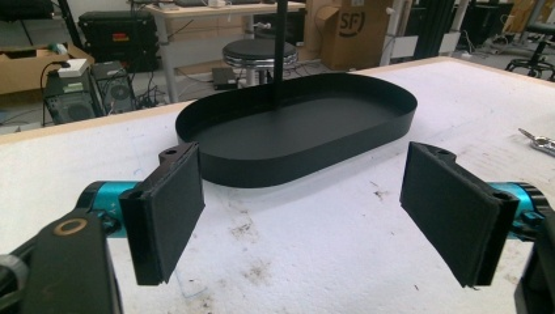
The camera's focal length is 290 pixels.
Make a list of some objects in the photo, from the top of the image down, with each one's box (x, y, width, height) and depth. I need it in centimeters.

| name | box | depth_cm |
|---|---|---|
| cardboard box | [317, 0, 76, 71] | 235.5 |
| black computer tower | [459, 4, 54, 42] | 293.0 |
| black computer tower | [79, 10, 79, 63] | 225.9 |
| round black stool | [223, 39, 74, 45] | 114.6 |
| cardboard box | [0, 44, 94, 50] | 177.0 |
| white power adapter | [58, 59, 31, 18] | 139.8 |
| black computer tower | [92, 61, 44, 54] | 143.8 |
| black computer tower | [43, 71, 60, 53] | 122.4 |
| black oval tray | [175, 73, 241, 114] | 33.4 |
| silver metal tool | [518, 128, 37, 28] | 34.1 |

